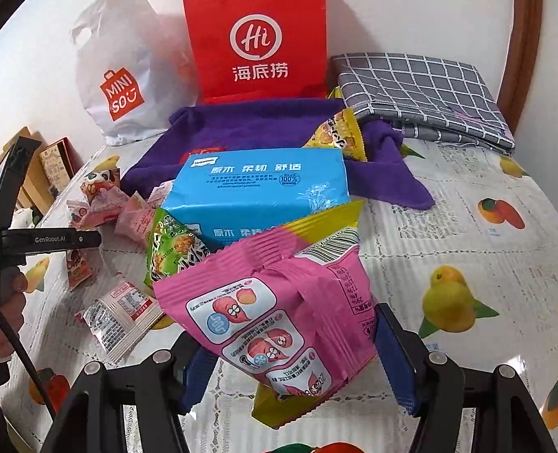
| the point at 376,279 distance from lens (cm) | 20 |
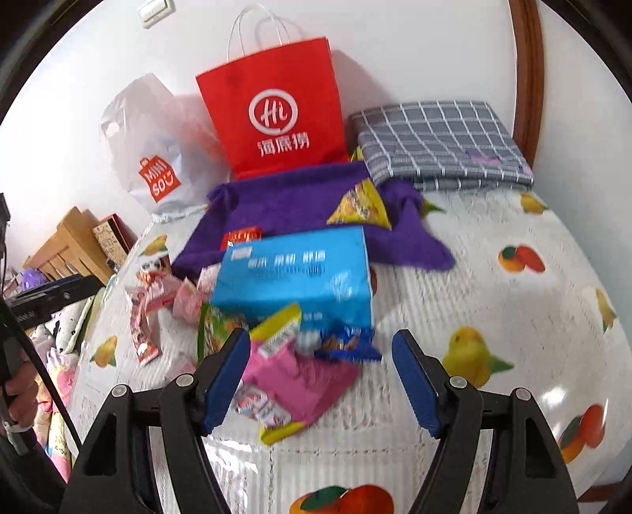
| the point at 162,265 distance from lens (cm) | 30 |
